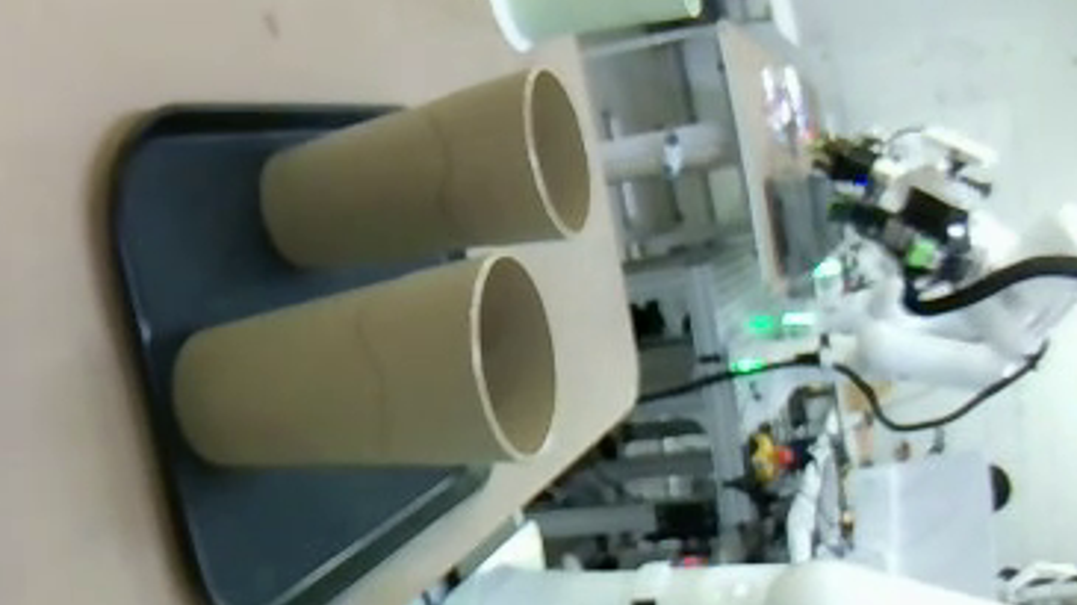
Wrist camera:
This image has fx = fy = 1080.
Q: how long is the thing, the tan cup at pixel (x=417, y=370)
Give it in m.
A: about 0.168m
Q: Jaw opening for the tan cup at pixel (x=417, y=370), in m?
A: about 0.072m
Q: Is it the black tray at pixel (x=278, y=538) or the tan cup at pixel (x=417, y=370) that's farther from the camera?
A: the black tray
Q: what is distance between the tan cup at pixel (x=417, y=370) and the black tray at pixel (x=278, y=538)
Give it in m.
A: about 0.173m
